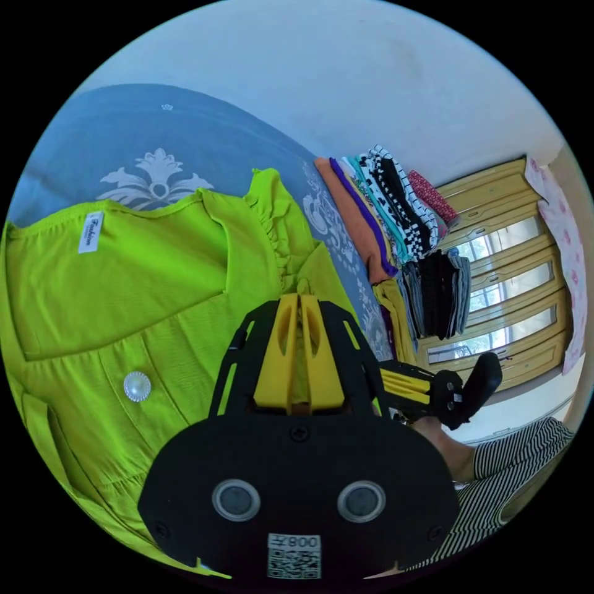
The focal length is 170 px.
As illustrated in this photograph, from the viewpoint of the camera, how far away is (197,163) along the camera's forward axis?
0.697 feet

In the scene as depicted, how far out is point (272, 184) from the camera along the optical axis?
0.271 m

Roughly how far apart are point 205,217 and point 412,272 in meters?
1.228

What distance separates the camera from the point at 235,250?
0.696 ft

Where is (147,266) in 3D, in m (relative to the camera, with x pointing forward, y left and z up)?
(0.139, 0.159, 0.038)

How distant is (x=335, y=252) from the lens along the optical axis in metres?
0.488

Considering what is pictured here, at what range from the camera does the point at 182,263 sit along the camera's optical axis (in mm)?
168

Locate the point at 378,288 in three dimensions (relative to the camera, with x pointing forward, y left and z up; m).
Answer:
(0.657, -0.319, 0.059)

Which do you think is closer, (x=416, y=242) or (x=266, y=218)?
(x=266, y=218)

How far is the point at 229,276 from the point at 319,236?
0.313m

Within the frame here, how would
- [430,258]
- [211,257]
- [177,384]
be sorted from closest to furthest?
[177,384] < [211,257] < [430,258]

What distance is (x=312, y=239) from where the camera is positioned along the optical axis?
33.6 centimetres

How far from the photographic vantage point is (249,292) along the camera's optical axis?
0.223 m

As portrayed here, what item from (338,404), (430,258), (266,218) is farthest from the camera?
(430,258)

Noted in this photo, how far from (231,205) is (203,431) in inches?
10.86

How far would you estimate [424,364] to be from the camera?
1657 mm

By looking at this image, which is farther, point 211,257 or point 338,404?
point 211,257

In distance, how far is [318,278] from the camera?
0.325 metres

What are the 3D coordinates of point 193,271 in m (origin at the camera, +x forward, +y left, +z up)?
(0.176, 0.121, 0.035)

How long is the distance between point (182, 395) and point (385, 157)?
87.3 cm

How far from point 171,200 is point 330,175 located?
641 mm

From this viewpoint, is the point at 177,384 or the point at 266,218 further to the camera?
the point at 266,218

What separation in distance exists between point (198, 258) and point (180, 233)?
4.0 cm
